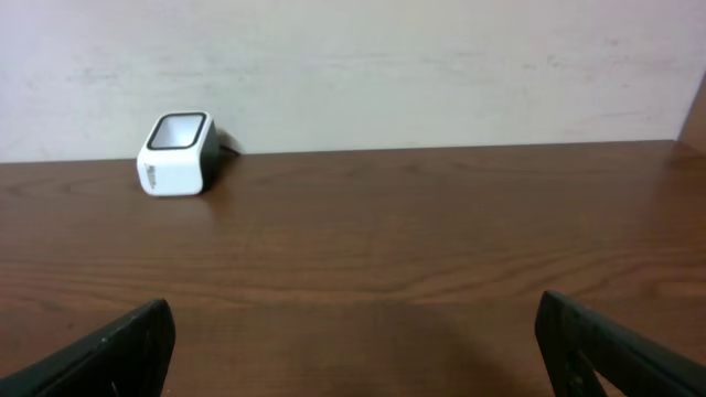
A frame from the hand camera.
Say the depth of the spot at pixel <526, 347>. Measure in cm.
27.2 cm from the camera.
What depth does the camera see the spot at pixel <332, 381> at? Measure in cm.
About 25.6 cm from the camera.
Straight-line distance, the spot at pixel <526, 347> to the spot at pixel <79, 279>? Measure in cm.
Estimated: 42.1 cm.
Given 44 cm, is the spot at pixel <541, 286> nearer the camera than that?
yes
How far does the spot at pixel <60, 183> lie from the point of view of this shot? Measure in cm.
It's about 55.1 cm away.
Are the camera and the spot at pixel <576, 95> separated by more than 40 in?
no
